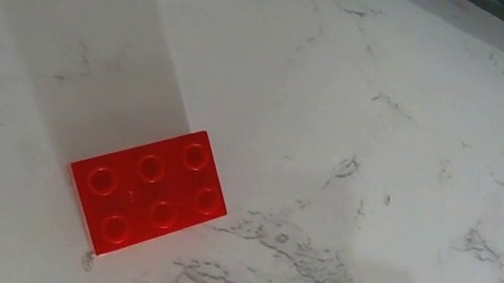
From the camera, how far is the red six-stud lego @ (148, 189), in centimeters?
Approx. 17.2 cm
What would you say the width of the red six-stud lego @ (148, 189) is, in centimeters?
Approx. 3.1 cm
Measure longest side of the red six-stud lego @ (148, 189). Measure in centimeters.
Approx. 4.7 cm
